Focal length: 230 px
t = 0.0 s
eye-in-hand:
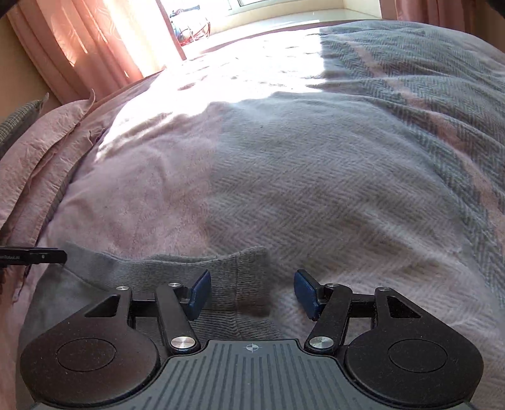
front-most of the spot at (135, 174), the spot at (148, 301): the spot at (148, 301)
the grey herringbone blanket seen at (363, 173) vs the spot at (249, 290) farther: the grey herringbone blanket seen at (363, 173)
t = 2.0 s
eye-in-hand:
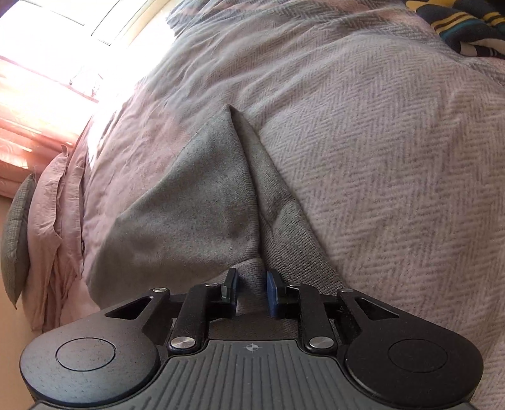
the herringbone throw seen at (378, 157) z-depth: 13.4 centimetres
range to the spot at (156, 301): 7.9 centimetres
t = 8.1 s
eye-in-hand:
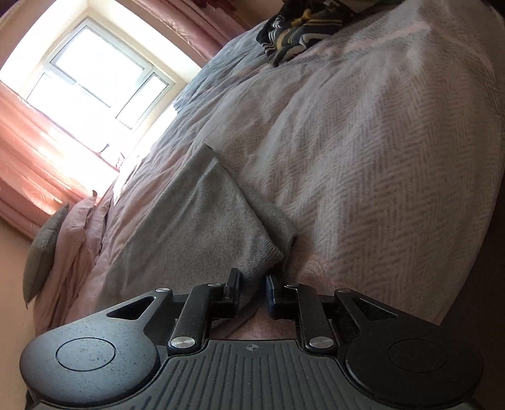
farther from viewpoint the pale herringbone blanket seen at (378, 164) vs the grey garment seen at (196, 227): the grey garment
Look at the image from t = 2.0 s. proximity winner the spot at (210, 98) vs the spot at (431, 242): the spot at (431, 242)
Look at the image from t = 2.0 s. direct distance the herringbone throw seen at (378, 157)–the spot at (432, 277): 8.3 centimetres
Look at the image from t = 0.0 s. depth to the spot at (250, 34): 102.5 centimetres
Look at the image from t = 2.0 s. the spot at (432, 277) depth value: 10.4 centimetres
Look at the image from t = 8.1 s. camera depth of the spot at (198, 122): 56.5 centimetres
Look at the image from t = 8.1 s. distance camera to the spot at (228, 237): 17.5 centimetres
